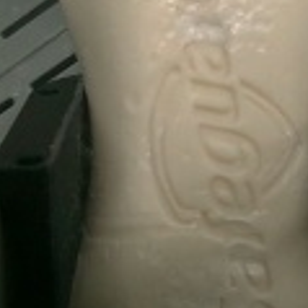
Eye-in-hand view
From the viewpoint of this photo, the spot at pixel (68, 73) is 0.143 m away.
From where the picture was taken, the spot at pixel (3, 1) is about 0.146 m away.
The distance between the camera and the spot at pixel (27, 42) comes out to 0.146 m.
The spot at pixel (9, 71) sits 0.147 m from the camera.
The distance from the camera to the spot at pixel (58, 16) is 0.144 m.
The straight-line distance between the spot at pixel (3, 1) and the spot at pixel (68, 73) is 0.026 m.
